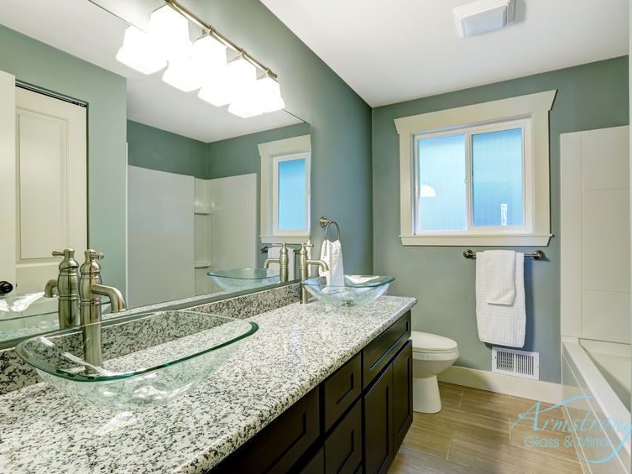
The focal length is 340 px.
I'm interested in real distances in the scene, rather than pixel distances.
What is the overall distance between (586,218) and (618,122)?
25.3 inches

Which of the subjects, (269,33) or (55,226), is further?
(269,33)

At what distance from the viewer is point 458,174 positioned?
2784mm

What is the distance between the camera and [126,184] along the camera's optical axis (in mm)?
1056

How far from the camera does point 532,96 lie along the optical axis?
247cm

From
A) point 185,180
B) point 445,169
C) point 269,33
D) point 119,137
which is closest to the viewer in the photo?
point 119,137

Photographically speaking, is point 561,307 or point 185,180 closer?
point 185,180

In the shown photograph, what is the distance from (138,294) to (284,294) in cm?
81

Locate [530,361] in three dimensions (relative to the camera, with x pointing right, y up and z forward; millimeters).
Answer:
(1535, -893, 2494)

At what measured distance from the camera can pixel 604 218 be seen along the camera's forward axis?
2.24m

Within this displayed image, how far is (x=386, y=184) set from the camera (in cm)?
299

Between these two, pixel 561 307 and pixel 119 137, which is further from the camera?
pixel 561 307

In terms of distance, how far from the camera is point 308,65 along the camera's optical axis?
6.97 feet

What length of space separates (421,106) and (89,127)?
101 inches

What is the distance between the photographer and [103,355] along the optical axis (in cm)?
92

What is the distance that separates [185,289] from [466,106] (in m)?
2.48

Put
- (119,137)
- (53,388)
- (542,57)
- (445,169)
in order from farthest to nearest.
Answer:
(445,169)
(542,57)
(119,137)
(53,388)

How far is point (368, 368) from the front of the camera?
4.18ft

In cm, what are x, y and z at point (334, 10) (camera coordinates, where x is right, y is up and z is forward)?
(9, 119, 178)

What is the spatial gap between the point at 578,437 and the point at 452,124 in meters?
2.15

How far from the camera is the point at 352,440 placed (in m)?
1.14

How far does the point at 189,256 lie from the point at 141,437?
787 millimetres

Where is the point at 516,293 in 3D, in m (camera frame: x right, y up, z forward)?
(1.41, -0.40, 2.44)
